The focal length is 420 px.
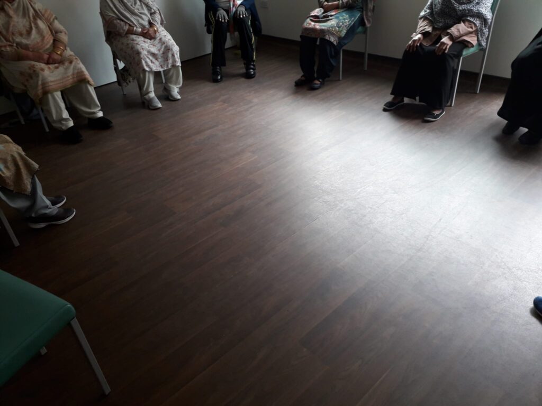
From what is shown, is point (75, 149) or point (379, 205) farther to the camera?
point (75, 149)

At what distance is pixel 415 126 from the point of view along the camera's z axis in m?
3.14

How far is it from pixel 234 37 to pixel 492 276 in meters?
4.14

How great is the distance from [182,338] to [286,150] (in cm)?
161

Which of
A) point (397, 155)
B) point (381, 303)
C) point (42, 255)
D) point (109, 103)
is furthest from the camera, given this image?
point (109, 103)

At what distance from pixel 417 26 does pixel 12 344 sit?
11.5 ft

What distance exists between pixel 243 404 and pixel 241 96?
2.92m

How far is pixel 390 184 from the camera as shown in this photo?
2.50 metres

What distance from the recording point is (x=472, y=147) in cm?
280

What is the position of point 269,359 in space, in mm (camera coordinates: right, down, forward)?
(-7, 578, 1560)

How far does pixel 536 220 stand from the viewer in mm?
2137

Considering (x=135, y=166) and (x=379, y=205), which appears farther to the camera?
(x=135, y=166)

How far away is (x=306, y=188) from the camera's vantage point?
8.21 feet

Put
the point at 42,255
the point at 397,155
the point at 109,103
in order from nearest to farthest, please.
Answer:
1. the point at 42,255
2. the point at 397,155
3. the point at 109,103

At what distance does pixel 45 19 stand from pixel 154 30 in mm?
850

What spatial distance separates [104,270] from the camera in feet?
6.59

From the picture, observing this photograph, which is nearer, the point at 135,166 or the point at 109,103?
the point at 135,166

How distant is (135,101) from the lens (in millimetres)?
3896

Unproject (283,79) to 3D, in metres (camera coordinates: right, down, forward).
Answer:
(0.13, -1.22, 4.16)

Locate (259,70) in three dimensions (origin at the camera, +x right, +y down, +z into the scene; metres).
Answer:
(-0.12, -1.39, 4.42)

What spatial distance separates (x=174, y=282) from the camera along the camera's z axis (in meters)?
1.92

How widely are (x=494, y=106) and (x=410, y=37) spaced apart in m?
1.10

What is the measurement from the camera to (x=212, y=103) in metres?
3.73
